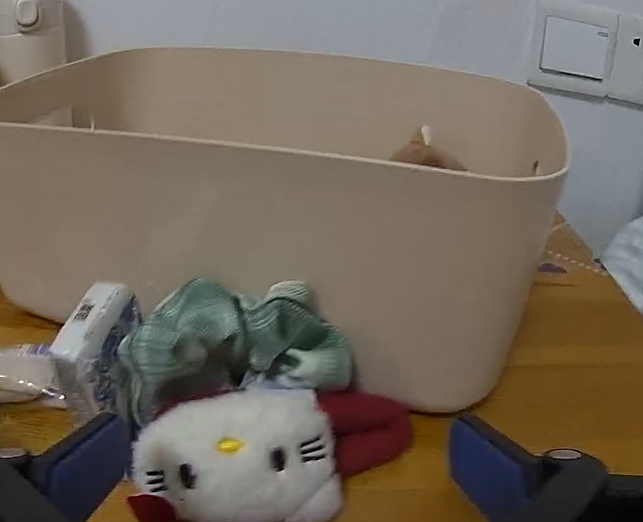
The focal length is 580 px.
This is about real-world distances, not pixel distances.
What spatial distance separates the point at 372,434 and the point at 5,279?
0.212m

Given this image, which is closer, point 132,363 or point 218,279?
point 132,363

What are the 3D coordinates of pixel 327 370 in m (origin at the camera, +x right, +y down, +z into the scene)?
(0.002, 0.040, 0.212)

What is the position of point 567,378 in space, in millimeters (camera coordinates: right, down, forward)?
(128, 60, 283)

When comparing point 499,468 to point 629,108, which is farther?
point 629,108

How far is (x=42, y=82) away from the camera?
0.327m

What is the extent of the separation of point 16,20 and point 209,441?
0.399m

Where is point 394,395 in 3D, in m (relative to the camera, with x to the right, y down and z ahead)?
(0.031, 0.057, 0.245)

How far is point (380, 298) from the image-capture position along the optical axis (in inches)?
8.52

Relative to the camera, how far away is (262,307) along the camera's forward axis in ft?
0.668

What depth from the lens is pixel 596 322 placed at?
329 millimetres

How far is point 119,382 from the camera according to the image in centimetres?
20.1

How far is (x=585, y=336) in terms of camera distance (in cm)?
31.6

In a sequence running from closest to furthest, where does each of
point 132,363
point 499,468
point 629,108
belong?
1. point 499,468
2. point 132,363
3. point 629,108

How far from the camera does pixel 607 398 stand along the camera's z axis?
0.884ft

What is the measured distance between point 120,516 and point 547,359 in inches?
8.84

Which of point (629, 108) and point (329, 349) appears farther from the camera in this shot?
point (629, 108)

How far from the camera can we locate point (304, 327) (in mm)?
213

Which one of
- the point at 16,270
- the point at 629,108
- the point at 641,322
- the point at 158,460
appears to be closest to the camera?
the point at 158,460

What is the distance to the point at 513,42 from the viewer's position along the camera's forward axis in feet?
1.632

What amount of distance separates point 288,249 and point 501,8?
392 mm

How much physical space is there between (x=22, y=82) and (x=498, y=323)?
293 mm

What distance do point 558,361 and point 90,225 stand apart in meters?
0.243
